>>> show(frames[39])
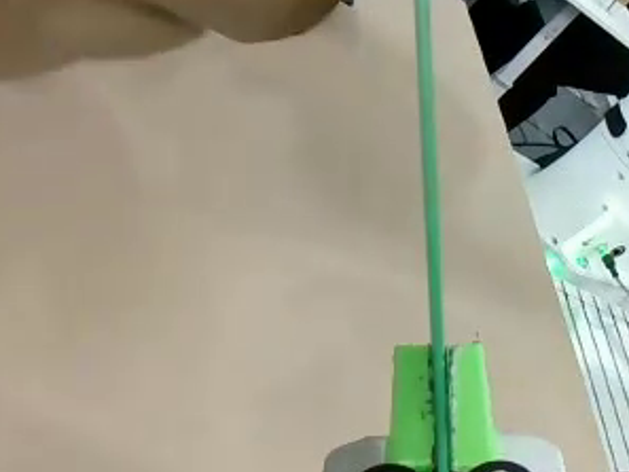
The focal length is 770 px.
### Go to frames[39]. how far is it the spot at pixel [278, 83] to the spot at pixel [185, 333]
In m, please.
About 0.246 metres apart.

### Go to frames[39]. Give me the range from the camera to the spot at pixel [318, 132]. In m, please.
0.540 metres.

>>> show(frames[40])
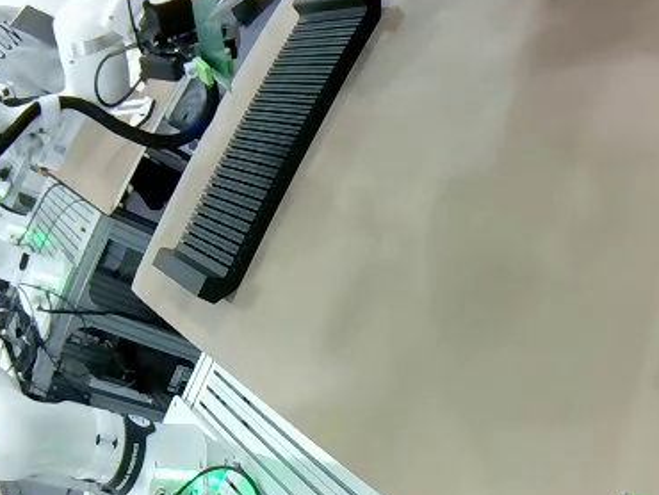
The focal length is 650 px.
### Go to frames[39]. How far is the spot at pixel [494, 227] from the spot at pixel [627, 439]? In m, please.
Best guess: 0.342 metres.

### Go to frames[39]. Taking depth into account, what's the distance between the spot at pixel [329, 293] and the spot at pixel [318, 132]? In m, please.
Approximately 0.147 metres.

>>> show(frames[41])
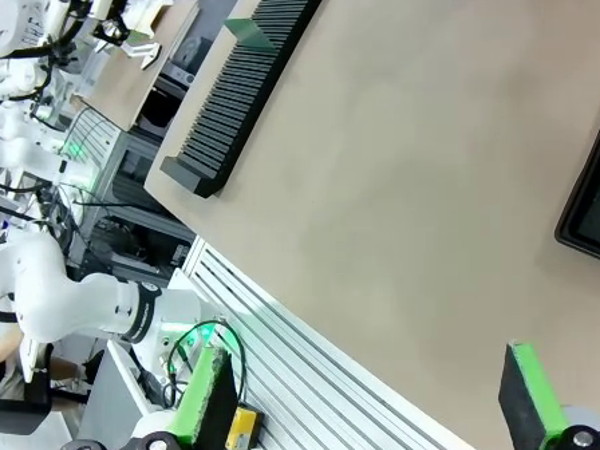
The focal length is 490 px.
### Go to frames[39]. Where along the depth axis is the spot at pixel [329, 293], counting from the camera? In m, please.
I'd estimate 0.439 metres.

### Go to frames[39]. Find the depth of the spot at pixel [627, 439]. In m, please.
Roughly 0.761 metres.

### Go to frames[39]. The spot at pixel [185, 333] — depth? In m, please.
Estimated at 0.364 metres.

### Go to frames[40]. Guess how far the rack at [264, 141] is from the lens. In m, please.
0.890 metres, roughly.

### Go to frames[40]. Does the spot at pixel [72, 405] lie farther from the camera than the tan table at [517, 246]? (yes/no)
yes

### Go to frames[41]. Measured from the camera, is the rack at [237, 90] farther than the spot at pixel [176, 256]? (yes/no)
no

